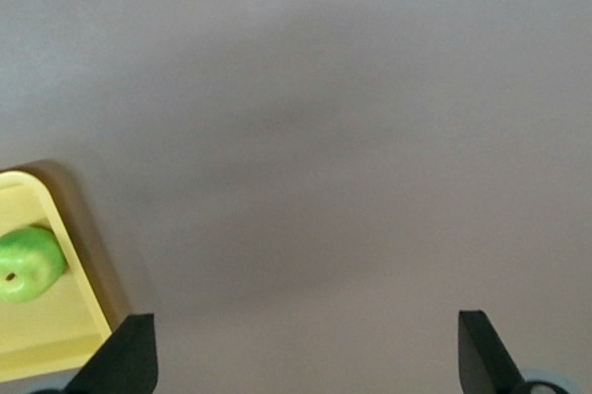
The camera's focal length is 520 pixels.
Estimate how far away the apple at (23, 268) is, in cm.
57.9
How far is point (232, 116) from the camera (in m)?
0.570
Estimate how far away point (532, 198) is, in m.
0.586
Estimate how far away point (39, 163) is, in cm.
59.8
